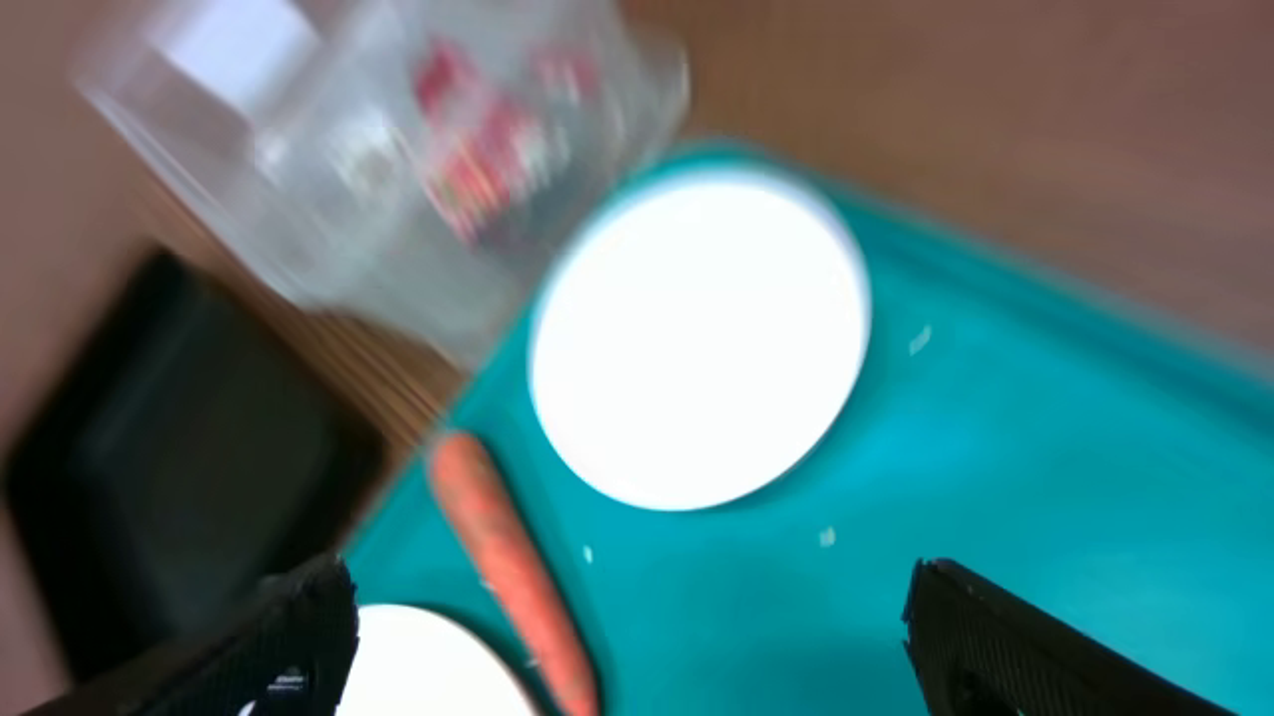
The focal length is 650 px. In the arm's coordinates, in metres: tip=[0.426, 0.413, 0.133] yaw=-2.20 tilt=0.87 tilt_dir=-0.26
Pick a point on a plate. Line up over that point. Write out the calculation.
Plate: pixel (701, 329)
Going straight down, the gripper lands at: (799, 597)
Error right in the image ≈ -0.030 m
Error up in the image ≈ 0.103 m
Image right, in the arm's axes = (cos(yaw), sin(yaw)) = (cos(-2.20), sin(-2.20)) = (-0.589, -0.808)
Image up, in the arm's axes = (-sin(yaw), cos(yaw)) = (0.808, -0.589)
Move = error right × image right + error up × image up = -0.030 × (-0.589, -0.808) + 0.103 × (0.808, -0.589) = (0.101, -0.036) m
Goal = tip + move = (0.426, 0.413) + (0.101, -0.036) = (0.527, 0.377) m
Distance to move = √(0.101² + (-0.036)²) = 0.107 m
Lined up already (within 0.02 m)? 0.107 ≥ 0.02, so no
